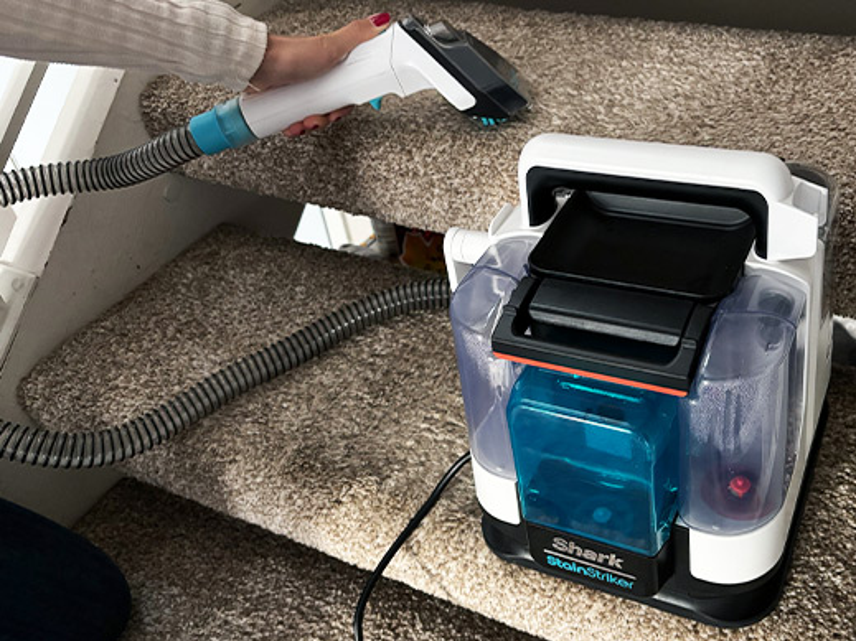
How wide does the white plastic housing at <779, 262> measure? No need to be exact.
26 centimetres.
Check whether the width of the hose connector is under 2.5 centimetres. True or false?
False.
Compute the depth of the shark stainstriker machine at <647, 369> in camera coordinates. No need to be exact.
81 centimetres.
